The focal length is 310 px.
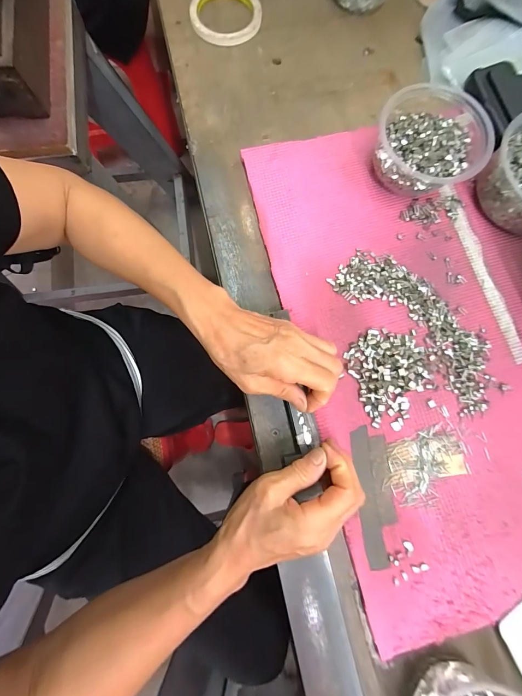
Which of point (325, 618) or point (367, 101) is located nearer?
point (325, 618)

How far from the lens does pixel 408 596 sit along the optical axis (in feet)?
1.07

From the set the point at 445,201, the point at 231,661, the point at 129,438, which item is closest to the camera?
the point at 445,201

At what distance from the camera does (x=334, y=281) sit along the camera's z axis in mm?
340

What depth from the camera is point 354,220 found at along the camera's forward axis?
1.147 feet

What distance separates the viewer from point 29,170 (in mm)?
241

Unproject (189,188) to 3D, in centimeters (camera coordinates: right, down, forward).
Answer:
(-25.4, -56.8, 97.5)

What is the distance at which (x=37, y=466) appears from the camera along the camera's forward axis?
0.829 ft

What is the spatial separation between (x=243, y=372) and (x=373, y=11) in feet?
1.75

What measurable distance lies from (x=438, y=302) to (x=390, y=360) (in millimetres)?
88

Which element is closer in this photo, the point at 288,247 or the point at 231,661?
the point at 288,247

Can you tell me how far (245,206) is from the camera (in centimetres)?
35.0

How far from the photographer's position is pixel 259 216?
0.34 metres

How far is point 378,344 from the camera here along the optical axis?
336 mm

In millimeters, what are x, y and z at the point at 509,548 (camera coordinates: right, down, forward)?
(230, 180, 341)

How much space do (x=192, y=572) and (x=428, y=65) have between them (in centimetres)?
63.8

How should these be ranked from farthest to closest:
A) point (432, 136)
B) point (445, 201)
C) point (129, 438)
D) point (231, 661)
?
point (231, 661)
point (129, 438)
point (445, 201)
point (432, 136)

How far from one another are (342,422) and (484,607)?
199 mm

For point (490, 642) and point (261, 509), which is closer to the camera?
point (261, 509)

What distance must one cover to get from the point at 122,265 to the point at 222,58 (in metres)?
0.34

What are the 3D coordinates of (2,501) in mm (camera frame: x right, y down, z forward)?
(-180, 101, 215)

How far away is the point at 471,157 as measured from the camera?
32.2cm

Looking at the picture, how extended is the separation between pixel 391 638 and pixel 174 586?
20.1 cm
